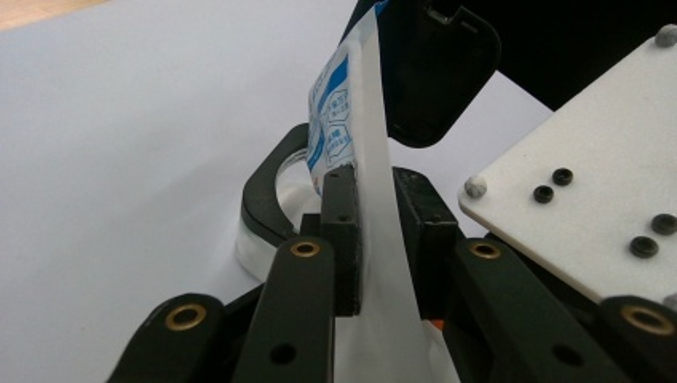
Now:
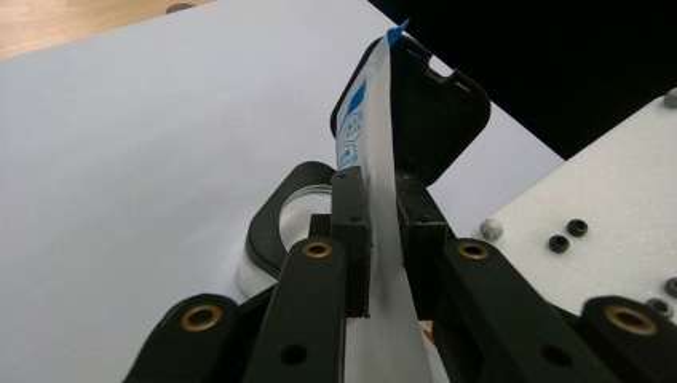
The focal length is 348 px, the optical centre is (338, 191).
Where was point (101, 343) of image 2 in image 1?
[95, 322]
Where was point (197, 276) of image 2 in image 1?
[194, 252]
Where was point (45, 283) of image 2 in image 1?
[34, 262]
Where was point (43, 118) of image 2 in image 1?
[27, 96]
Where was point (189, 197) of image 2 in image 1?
[183, 172]
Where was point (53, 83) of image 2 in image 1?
[36, 60]
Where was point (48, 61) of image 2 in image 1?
[30, 37]
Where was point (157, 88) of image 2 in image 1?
[146, 63]
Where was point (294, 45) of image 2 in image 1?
[288, 17]
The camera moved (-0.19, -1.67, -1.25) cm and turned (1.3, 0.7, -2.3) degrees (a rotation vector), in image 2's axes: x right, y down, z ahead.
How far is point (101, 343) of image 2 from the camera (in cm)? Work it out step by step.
Match in image 1: (95, 322)
Lens distortion: small
Corrected for the turn = (95, 322) rotated by (-1.3, -0.7, 2.3) degrees = (81, 322)
Shift in y = 322 - 343 = -21 px
Pixels from centre = 322 - 191 = 131 px
Depth = (focal length * move down - pixels from centre * move ahead) / shift = (348 * (-1.67) - 131 * (-1.25)) / (-21) = (-581.16 - (-163.75)) / (-21) = -417.41 / (-21) = 19.9 cm
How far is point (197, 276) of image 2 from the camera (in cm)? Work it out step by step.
Match in image 1: (194, 252)
Lens distortion: small
Corrected for the turn = (194, 252) rotated by (-1.3, -0.7, 2.3) degrees = (186, 255)
Shift in y = 255 - 276 = -21 px
Pixels from centre = 255 - 191 = 64 px
Depth = (focal length * move down - pixels from centre * move ahead) / shift = (348 * (-1.67) - 64 * (-1.25)) / (-21) = (-581.16 - (-80)) / (-21) = -501.16 / (-21) = 23.9 cm
